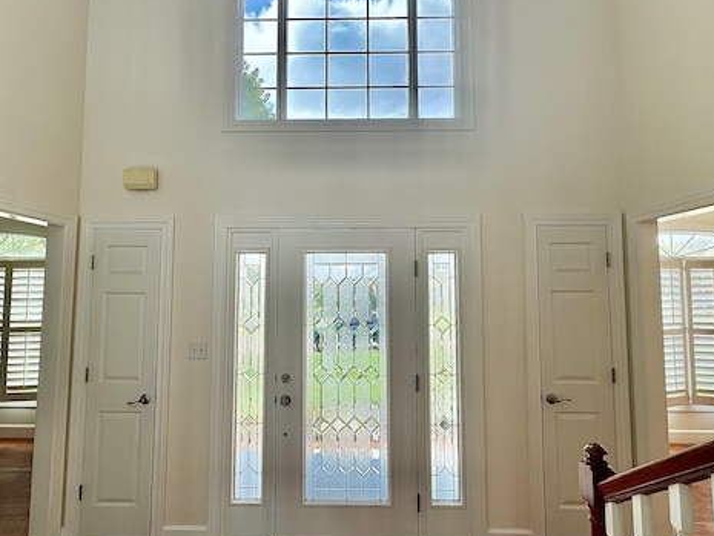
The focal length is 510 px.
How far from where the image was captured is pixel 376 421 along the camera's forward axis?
11.5 feet

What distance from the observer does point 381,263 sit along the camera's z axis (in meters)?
3.57

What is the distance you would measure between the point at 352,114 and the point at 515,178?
1249 mm

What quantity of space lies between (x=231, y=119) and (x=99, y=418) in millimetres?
2267

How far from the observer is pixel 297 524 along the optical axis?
134 inches

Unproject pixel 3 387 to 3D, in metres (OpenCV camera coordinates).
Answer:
(-4.39, 1.49, 6.26)

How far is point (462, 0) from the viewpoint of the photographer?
372cm

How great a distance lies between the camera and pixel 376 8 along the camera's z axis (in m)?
3.81

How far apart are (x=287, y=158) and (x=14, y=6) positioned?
1.83m

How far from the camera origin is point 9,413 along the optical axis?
6218 millimetres

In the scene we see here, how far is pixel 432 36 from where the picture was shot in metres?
3.80

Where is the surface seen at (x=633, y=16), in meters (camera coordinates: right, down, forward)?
(1.84, -1.68, 3.45)

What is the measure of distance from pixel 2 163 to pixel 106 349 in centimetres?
135

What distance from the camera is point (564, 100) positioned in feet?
11.9

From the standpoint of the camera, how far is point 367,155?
3608 millimetres

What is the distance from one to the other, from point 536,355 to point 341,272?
4.71 ft

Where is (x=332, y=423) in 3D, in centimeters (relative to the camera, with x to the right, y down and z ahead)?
(-17, 105, 349)

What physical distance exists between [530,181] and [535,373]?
1.32 m
